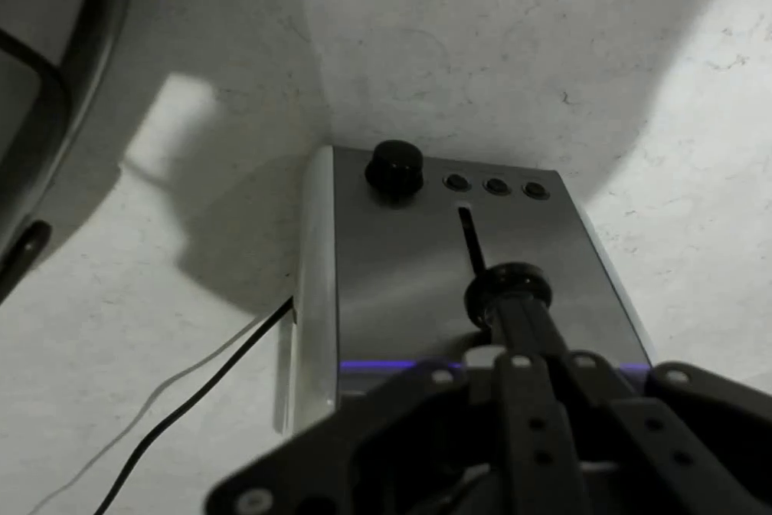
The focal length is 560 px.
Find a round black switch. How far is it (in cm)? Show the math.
Position in the image: (392, 173)
Endpoints: (372, 158), (423, 180)
Size in the image = √((423 - 372)² + (180 - 158)²) = 56 px
Physical size ≈ 2.6 cm
Depth = focal length · physical size / size in the image = 560 · 2.6 / 56 = 26.0 cm
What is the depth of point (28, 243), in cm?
19.7
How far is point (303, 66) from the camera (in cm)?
29.0
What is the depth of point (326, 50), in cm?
28.5
